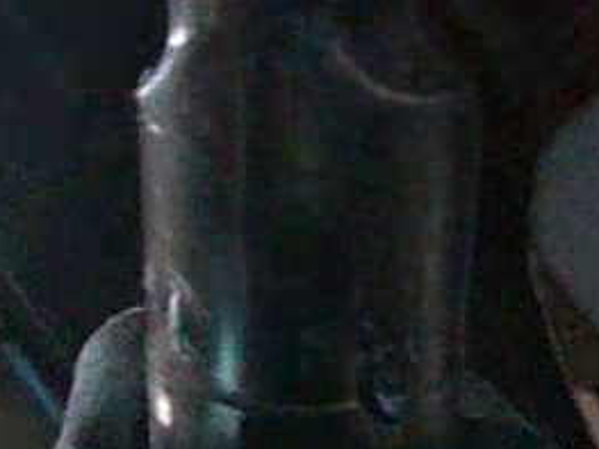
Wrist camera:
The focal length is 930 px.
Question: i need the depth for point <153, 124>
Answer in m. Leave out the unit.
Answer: 0.061

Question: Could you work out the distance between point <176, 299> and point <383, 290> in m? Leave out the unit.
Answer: 0.013

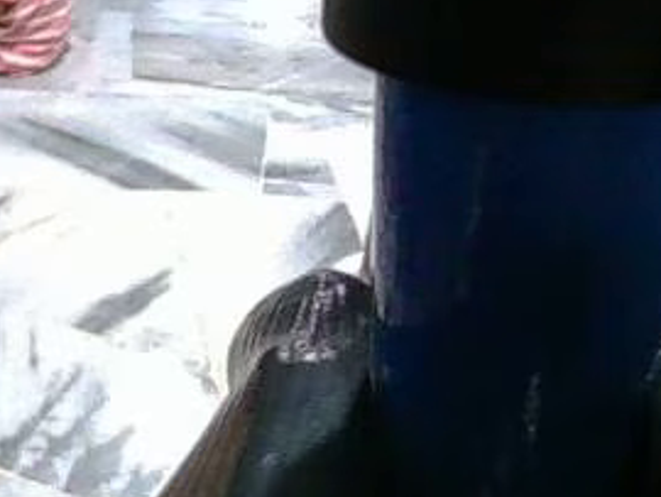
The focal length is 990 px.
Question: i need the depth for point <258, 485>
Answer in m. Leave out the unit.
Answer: 0.064

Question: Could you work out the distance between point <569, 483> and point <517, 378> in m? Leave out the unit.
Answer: 0.011

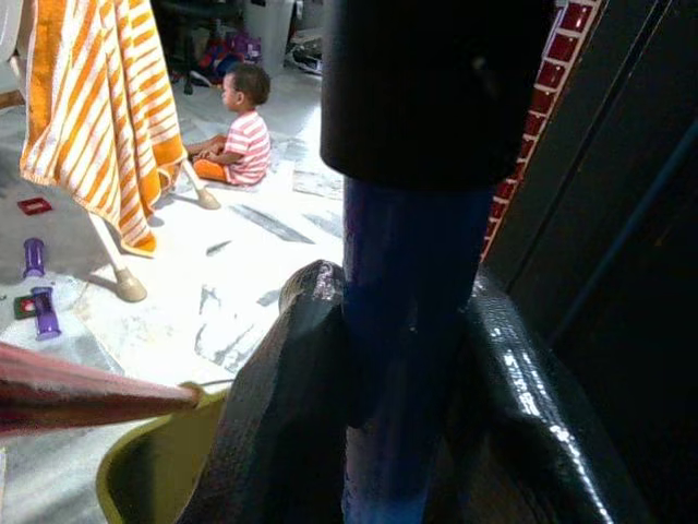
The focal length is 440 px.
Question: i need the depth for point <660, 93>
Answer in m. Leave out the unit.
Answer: 0.322

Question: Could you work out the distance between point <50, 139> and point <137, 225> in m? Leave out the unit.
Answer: 0.319

